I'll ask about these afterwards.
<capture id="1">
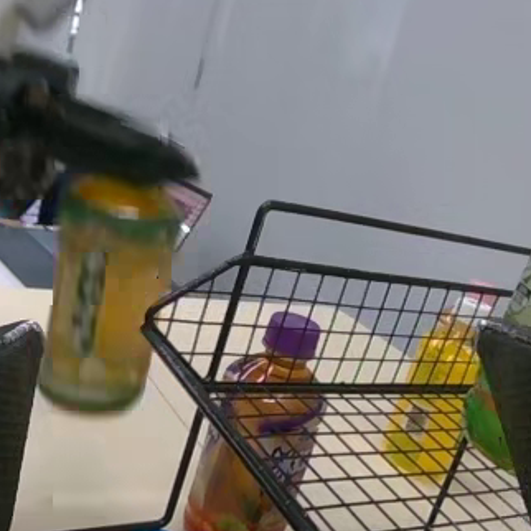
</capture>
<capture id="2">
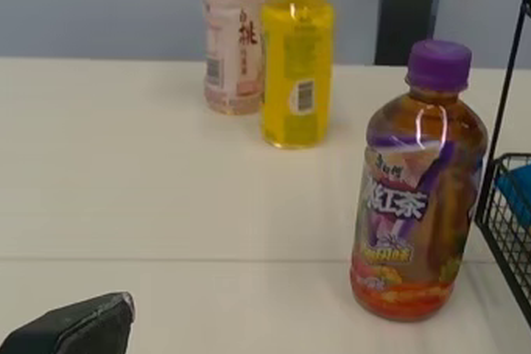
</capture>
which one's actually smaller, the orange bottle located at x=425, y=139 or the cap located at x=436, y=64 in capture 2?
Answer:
cap
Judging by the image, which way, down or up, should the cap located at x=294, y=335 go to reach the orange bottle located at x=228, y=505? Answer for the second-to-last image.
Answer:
down
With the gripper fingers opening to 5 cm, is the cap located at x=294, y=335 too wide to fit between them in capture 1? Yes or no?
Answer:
No
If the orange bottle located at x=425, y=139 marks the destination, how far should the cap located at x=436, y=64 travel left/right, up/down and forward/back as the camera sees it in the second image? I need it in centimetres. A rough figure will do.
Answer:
left by 0; down by 3; forward by 1
